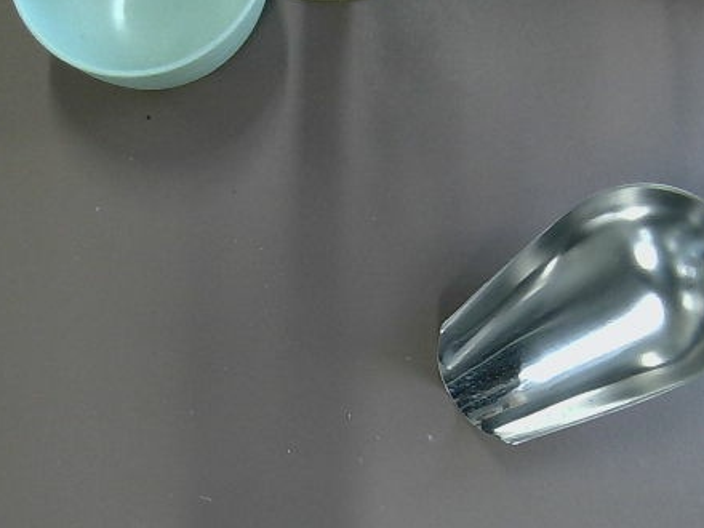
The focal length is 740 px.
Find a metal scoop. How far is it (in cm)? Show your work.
Pixel: (596, 312)
Endpoints: (619, 188), (691, 377)
Size in pixels = √((691 - 619)² + (377 - 188)²) = 202 px
Actual size ≈ 9.4 cm
Distance from the camera = focal length × actual size / size in pixels = 740 × 9.4 / 202 = 34.4 cm
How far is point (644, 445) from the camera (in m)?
0.374
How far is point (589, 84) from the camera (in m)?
0.386
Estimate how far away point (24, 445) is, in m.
0.408
